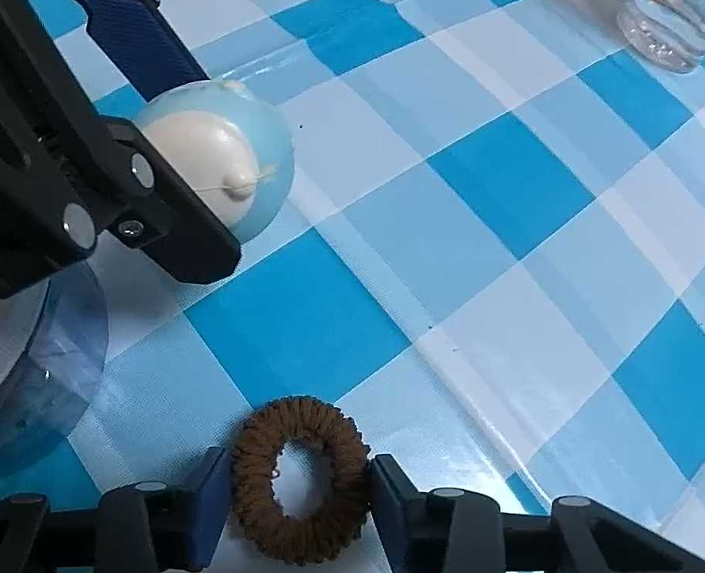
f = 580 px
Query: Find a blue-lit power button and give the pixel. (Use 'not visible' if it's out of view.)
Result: not visible
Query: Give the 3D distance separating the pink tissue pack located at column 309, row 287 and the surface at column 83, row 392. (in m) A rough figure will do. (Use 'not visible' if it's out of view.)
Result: not visible
Query: what is distance of the brown hair scrunchie to the camera
(in m) A rough figure will do. (Use 'not visible' if it's out of view.)
Result: 0.16
Query: what depth is the surface at column 324, row 51 at
(in m) A rough figure will do.
Result: 0.24
Query: Are the camera and the surface at column 128, row 213 more than 0.2 m apart?
Result: No.
